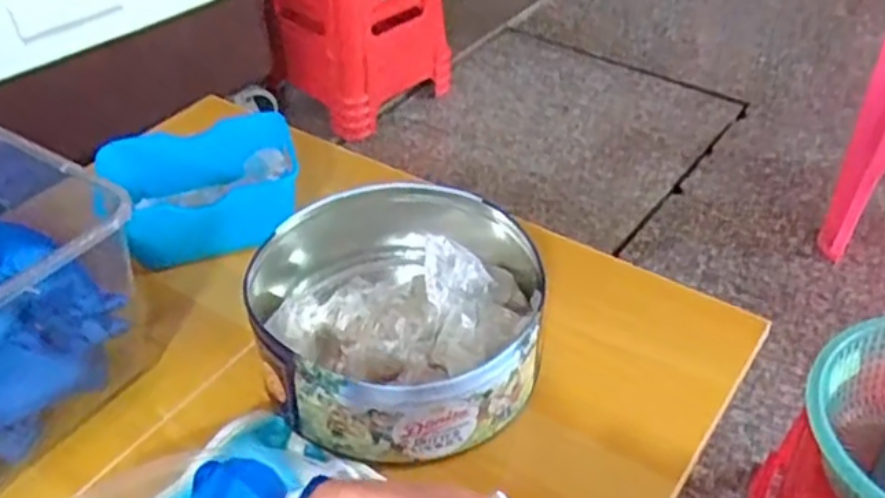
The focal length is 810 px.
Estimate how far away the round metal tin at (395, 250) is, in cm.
54.2
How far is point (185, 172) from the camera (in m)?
0.631
